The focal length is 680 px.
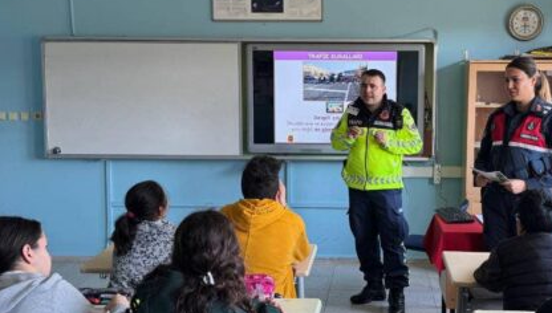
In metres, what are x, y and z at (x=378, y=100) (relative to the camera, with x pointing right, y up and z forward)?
(0.65, 0.35, 4.23)

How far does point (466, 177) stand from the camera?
17.7ft

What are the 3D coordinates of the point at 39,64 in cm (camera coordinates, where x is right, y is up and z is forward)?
(-198, 78, 600)

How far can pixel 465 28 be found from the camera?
213 inches

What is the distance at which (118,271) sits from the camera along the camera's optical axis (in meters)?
2.82

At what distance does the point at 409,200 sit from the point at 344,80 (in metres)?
1.15

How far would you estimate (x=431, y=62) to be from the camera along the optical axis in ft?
17.9

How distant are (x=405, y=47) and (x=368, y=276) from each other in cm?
195

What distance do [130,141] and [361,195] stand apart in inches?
92.2

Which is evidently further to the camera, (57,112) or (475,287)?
(57,112)

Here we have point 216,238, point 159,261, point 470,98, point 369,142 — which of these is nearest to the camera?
point 216,238

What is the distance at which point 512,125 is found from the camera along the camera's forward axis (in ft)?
12.0

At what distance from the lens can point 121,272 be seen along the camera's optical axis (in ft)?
9.23

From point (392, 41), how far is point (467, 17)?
660mm

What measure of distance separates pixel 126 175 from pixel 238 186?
952 mm

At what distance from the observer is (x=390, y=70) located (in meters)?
5.45

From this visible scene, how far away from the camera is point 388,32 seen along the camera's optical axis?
5.50m

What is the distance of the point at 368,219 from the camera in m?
4.40

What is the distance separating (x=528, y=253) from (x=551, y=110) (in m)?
1.31

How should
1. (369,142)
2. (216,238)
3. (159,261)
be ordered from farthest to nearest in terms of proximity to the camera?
(369,142) → (159,261) → (216,238)

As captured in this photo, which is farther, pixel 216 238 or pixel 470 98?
pixel 470 98

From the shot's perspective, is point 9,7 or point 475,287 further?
point 9,7

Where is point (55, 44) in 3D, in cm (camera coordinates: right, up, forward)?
(-180, 92, 584)
